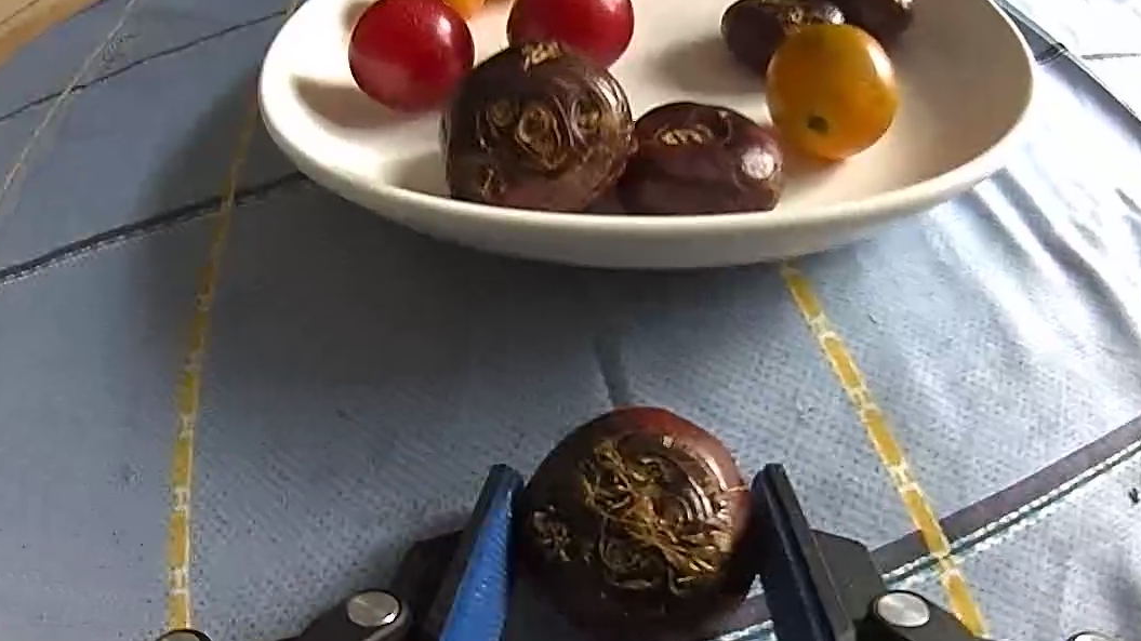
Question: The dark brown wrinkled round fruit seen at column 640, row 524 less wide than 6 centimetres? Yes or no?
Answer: yes

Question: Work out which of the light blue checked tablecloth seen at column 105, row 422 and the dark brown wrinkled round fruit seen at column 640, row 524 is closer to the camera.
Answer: the dark brown wrinkled round fruit

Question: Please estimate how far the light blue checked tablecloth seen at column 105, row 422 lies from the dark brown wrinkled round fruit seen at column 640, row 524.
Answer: roughly 14.9 centimetres

